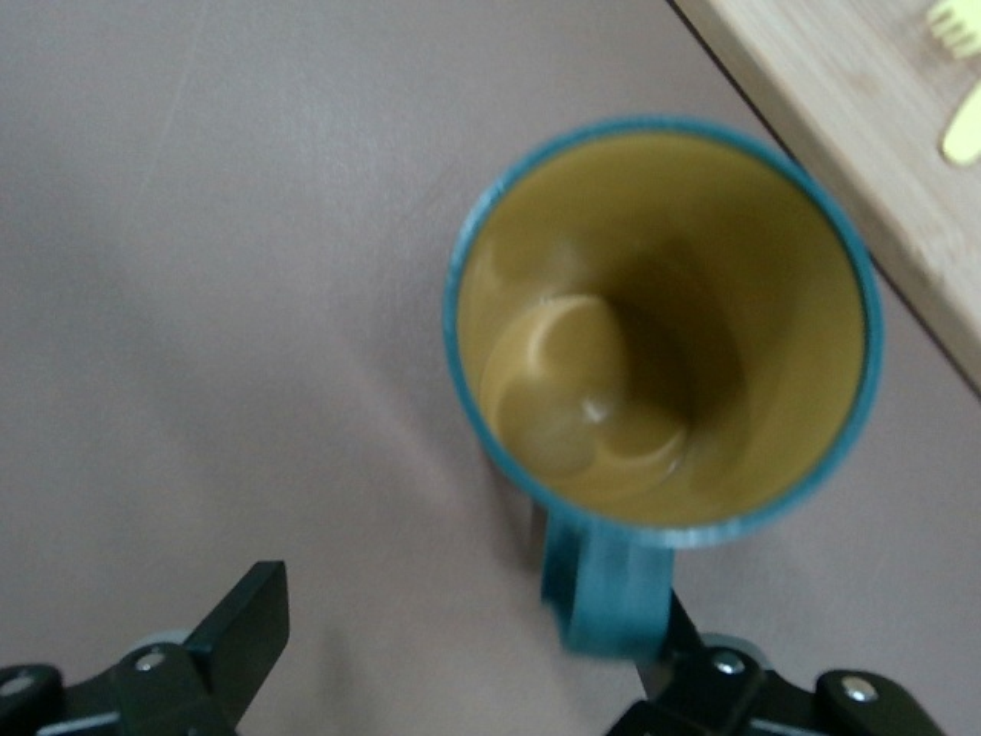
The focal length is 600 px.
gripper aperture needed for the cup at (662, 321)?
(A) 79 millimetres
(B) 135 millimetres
(A) 79 millimetres
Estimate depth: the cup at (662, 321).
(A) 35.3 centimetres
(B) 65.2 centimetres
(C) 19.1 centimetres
(C) 19.1 centimetres
